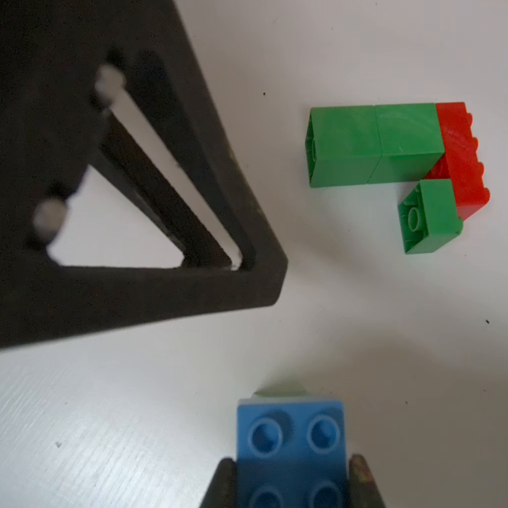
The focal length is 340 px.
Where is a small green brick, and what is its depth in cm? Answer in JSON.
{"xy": [342, 143], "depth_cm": 19.8}
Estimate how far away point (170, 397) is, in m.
0.188
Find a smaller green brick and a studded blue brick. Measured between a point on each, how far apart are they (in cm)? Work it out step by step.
Smaller green brick: pixel (431, 224), depth ≈ 18.9 cm
Studded blue brick: pixel (292, 454), depth ≈ 8.6 cm
Gap in the image plane ≈ 10.9 cm
Depth gap = 18.9 − 8.6 = 10.3 cm
Distance = √(gap in the image plane² + depth gap²) = √(10.9² + 10.3²) = 15.0 cm
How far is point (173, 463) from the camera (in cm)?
18.2
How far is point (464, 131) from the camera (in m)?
0.208
